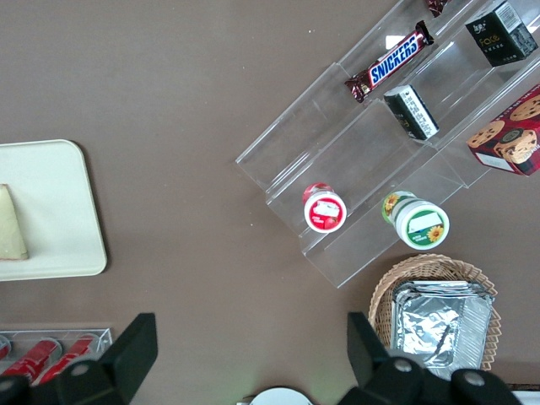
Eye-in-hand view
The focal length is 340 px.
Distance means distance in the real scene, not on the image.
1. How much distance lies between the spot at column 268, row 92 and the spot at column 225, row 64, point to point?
0.082 m.
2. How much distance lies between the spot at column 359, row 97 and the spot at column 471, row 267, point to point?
0.360 m.
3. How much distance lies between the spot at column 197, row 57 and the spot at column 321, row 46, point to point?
0.201 m.
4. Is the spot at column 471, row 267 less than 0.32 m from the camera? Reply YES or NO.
NO.
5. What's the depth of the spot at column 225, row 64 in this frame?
0.549 m.
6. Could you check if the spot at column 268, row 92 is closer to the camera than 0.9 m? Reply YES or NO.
YES.
